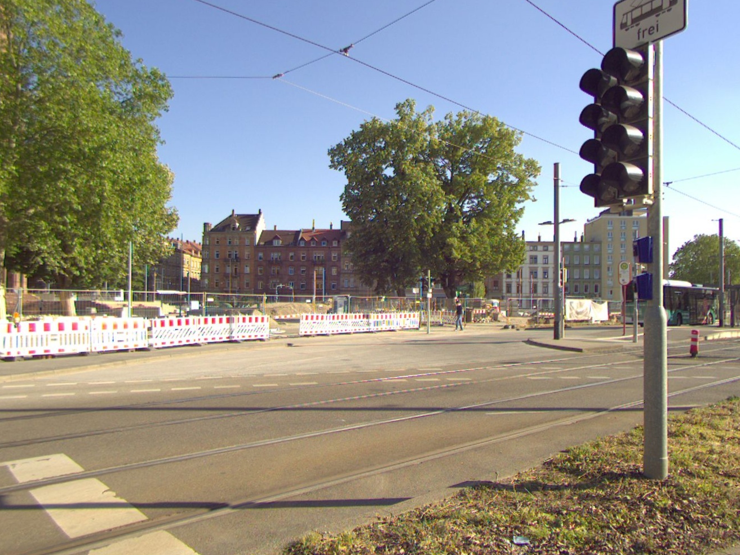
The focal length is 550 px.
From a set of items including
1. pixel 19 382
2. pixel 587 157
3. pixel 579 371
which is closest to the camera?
pixel 587 157

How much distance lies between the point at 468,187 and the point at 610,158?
56708 mm

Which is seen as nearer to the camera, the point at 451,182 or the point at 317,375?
the point at 317,375

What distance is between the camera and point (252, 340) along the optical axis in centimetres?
2127

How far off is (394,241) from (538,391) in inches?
1791

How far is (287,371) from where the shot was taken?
38.7 feet

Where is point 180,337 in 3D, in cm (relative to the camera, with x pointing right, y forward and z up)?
(-708, 2047, -216)

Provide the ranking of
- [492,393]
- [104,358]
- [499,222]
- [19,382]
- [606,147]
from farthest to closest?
[499,222]
[104,358]
[19,382]
[492,393]
[606,147]

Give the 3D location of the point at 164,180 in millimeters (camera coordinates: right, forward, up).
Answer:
(-15240, 41033, 6917)

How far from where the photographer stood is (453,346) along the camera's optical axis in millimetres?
18893

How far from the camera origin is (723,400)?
7616 millimetres

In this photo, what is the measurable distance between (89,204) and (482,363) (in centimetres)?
2413

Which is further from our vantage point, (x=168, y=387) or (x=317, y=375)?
(x=317, y=375)

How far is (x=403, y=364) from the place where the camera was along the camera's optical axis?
42.1ft

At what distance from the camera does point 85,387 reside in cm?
948

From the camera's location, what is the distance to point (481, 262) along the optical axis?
2231 inches

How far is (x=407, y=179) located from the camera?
49342mm

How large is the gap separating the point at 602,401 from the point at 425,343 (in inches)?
471

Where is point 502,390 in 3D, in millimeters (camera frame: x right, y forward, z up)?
(2220, 9330, -1830)

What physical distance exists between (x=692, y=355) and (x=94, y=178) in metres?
25.3

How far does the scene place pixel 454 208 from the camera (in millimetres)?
51826

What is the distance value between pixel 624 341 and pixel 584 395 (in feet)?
45.8

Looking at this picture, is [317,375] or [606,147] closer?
[606,147]
